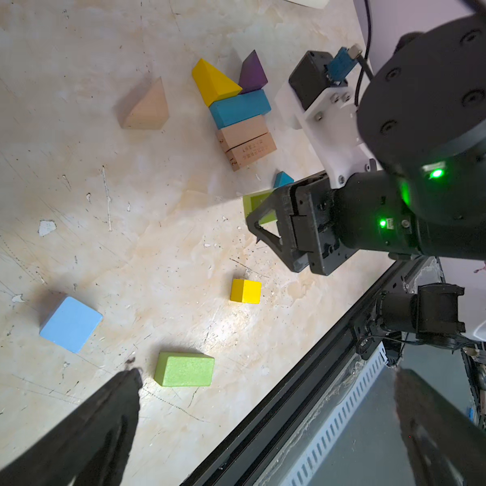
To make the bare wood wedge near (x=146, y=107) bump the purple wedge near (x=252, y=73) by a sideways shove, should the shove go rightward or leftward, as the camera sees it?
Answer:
Rightward
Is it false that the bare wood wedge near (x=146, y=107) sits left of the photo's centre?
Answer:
No
